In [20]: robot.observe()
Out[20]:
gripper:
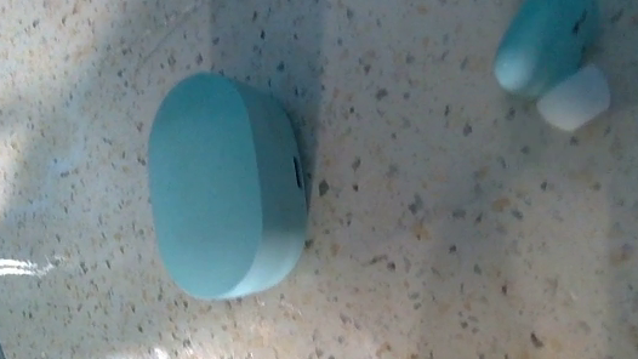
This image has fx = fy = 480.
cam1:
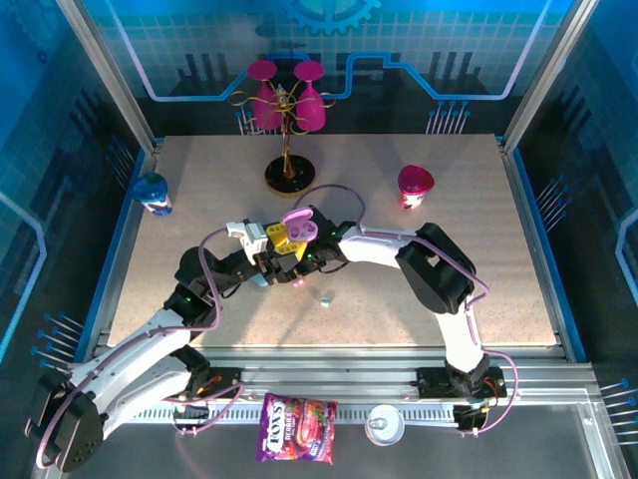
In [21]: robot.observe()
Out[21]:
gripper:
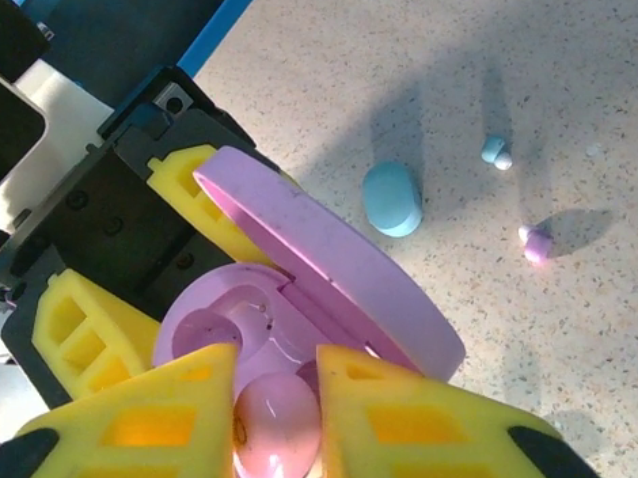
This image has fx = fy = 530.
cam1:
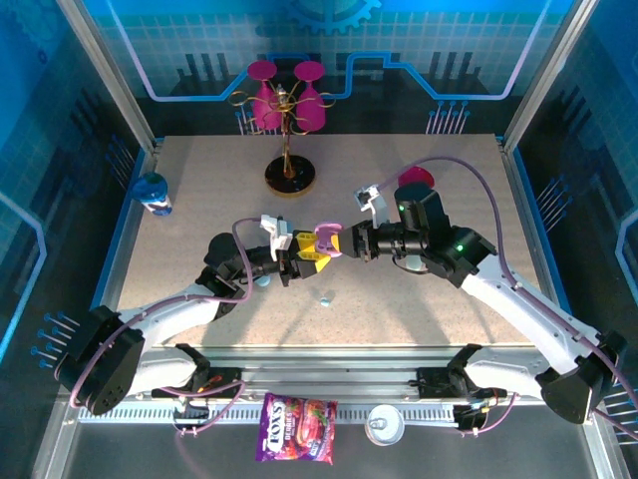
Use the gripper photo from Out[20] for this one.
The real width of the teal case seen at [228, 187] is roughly 4.4 cm.
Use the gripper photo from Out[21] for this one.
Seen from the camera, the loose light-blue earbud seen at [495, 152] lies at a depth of 38.0 cm.
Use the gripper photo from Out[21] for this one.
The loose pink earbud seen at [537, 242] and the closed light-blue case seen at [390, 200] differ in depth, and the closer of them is the loose pink earbud.
